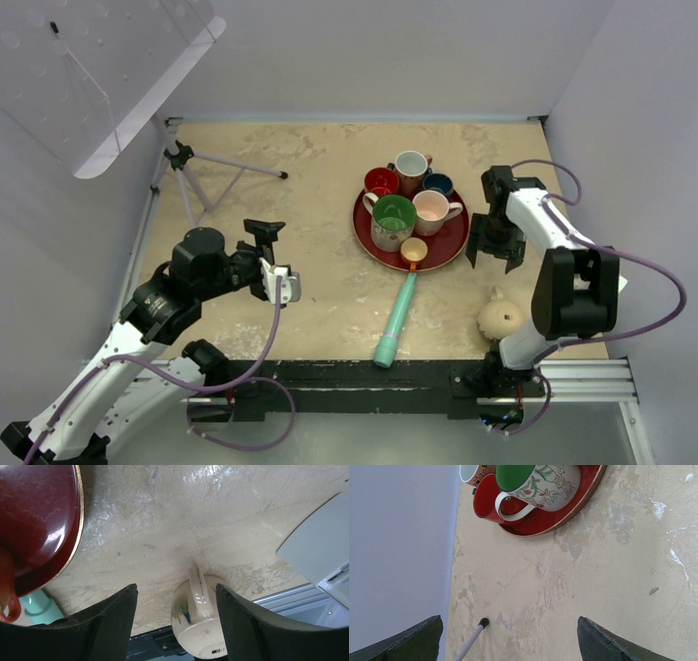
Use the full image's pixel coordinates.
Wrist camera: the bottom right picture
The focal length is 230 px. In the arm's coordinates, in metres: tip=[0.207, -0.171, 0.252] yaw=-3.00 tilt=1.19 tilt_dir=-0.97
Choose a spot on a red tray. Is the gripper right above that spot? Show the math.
Red tray: pixel (580, 505)
Going straight down, the gripper lands at: (644, 619)
Gap right in the picture ~ -0.077 m
Gap up in the picture ~ 0.184 m
Picture right, in the arm's axes = (cos(yaw), sin(yaw)) = (cos(-3.00), sin(-3.00)) = (-0.990, -0.141)
Picture up, in the arm's axes = (-sin(yaw), cos(yaw)) = (0.141, -0.990)
Move = gap right * picture right + gap up * picture up = -0.077 * (-0.990, -0.141) + 0.184 * (0.141, -0.990) = (0.102, -0.171) m
Goal = tip + move = (0.207, -0.171) + (0.102, -0.171) = (0.309, -0.342) m
Length of the move = sqrt(0.102**2 + (-0.171)**2) = 0.199 m
Lined up (within 0.02 m)? 0.199 >= 0.02, so no
